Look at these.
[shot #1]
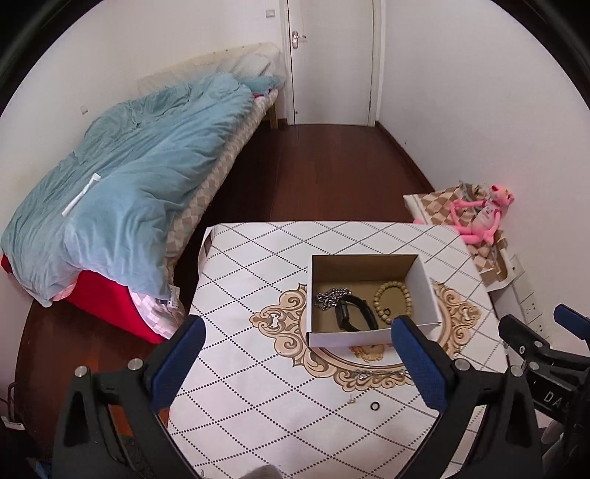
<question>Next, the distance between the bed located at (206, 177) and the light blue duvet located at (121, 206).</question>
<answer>344 mm</answer>
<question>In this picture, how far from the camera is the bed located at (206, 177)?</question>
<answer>647 mm</answer>
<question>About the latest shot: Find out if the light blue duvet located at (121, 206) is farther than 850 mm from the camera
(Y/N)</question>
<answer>N</answer>
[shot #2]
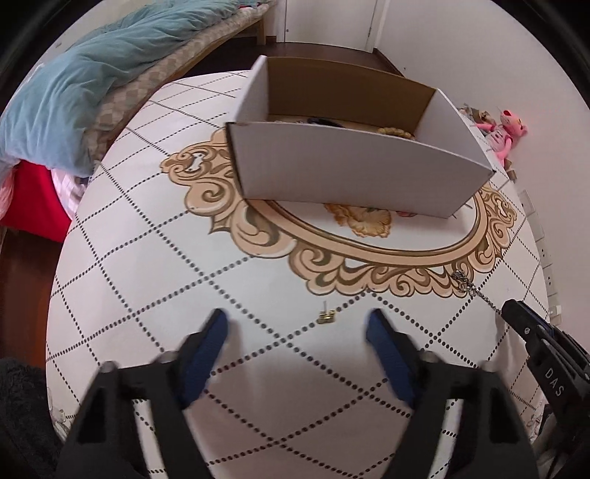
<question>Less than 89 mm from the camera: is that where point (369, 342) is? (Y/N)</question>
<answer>N</answer>
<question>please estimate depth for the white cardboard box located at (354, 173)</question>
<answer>135 mm</answer>
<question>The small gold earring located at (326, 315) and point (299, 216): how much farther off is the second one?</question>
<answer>27 mm</answer>
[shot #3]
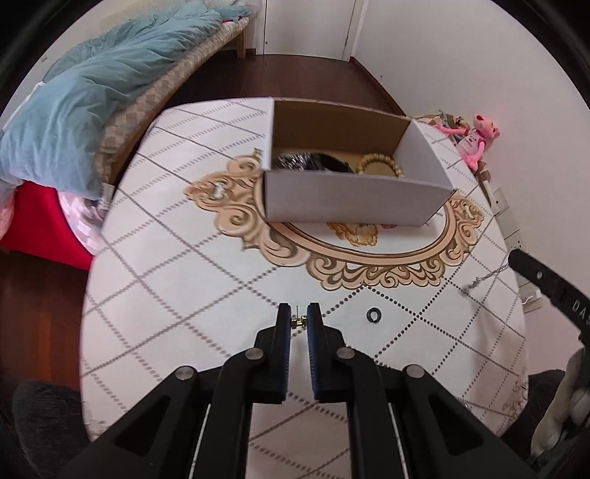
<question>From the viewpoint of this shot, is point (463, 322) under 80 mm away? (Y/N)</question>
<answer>N</answer>
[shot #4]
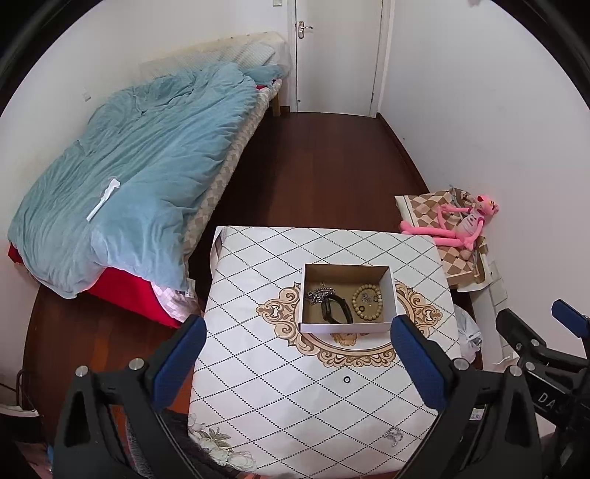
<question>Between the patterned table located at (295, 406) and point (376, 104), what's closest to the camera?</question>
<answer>the patterned table located at (295, 406)</answer>
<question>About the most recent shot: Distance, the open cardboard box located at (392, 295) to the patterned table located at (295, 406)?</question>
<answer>282 mm</answer>
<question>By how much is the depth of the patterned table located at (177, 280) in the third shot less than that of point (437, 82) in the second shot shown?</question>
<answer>625 mm</answer>
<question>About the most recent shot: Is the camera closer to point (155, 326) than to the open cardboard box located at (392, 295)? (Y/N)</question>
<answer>N</answer>
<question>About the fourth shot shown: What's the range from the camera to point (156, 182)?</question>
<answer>477 mm</answer>
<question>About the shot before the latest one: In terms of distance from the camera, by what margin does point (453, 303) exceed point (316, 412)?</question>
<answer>53 mm</answer>
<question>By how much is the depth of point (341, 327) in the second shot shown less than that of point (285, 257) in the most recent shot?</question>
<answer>403 mm</answer>
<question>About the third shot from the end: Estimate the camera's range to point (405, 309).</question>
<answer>141 mm</answer>
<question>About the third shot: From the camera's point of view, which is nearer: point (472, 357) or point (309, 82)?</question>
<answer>point (472, 357)</answer>
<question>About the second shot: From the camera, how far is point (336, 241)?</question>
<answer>158 mm</answer>
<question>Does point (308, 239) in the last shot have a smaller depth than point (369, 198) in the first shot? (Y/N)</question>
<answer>Y</answer>
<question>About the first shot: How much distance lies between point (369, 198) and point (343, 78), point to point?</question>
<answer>1487 mm</answer>
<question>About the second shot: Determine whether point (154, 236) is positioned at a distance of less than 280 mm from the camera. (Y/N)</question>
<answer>Y</answer>
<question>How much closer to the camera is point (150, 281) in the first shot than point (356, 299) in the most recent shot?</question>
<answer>104 mm</answer>
